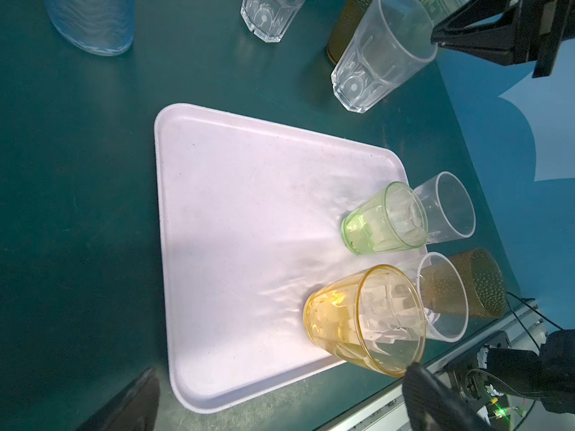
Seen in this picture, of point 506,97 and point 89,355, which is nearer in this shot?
point 89,355

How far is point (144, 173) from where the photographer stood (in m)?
0.219

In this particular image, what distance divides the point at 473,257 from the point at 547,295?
48.5 centimetres

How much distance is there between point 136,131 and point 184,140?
4.2 cm

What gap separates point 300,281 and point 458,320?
6.96 inches

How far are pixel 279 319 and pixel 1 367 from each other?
0.647 ft

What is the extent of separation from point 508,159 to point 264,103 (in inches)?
24.75

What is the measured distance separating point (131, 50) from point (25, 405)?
0.944 feet

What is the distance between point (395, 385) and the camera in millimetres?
292

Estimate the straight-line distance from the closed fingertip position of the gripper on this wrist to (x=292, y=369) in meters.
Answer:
0.163

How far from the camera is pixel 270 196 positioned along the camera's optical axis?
27.8cm

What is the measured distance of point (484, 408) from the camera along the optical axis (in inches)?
13.98

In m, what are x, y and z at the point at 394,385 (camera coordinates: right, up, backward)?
(0.134, -0.200, -0.291)

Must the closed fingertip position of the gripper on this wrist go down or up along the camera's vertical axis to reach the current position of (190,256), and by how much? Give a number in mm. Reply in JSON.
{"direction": "up", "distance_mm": 23}

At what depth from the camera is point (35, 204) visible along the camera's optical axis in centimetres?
17.4

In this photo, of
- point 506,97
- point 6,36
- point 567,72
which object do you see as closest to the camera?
point 6,36

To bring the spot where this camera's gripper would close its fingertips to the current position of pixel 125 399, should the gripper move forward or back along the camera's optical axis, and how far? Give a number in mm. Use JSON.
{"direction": "back", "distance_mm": 20}

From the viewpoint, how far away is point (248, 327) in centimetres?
22.0

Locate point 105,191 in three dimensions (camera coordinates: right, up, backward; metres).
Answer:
(-0.152, 0.018, -0.199)

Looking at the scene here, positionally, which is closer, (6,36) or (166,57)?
(6,36)

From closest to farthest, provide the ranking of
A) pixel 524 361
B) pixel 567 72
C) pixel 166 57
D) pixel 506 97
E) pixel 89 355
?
pixel 89 355
pixel 166 57
pixel 524 361
pixel 567 72
pixel 506 97

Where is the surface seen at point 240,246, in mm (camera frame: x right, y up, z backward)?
(-48, -31, -241)

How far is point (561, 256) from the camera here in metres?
0.541

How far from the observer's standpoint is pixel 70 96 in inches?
8.22

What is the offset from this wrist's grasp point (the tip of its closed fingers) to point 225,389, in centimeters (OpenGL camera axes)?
(-5.0, -8.0, -10.4)

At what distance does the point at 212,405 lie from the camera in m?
0.185

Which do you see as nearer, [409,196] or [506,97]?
[409,196]
